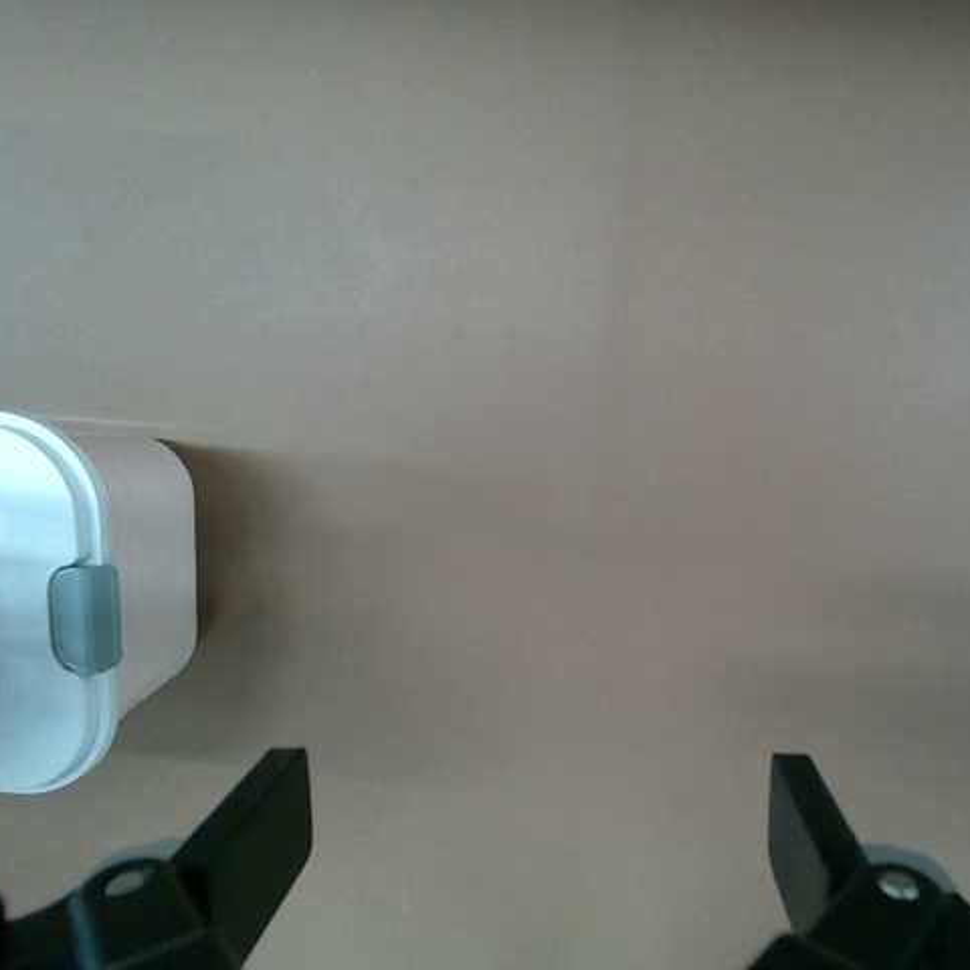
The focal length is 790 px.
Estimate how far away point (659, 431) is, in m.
0.569
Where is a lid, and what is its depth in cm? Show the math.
Position in the image: (33, 576)
Opposite edges: (35, 421), (35, 791)
Size in pixels = 791 - 421 = 370 px
True size ≈ 22.4 cm
Depth = focal length · true size / size in pixels = 790 · 22.4 / 370 = 47.8 cm
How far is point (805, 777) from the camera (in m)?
0.133
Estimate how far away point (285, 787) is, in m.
0.141
